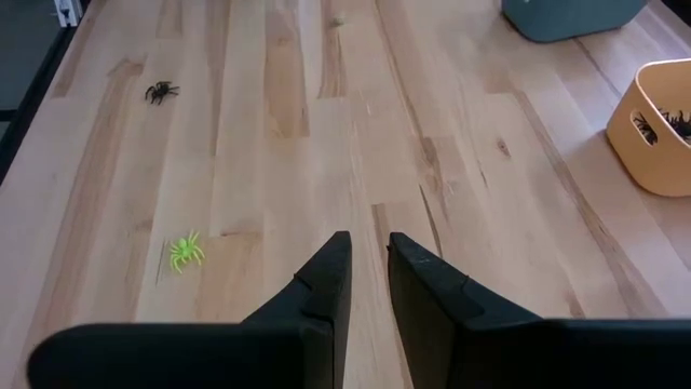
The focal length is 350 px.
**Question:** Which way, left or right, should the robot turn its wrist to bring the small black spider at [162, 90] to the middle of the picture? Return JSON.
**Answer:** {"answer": "left"}

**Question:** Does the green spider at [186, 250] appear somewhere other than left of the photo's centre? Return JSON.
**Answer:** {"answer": "no"}

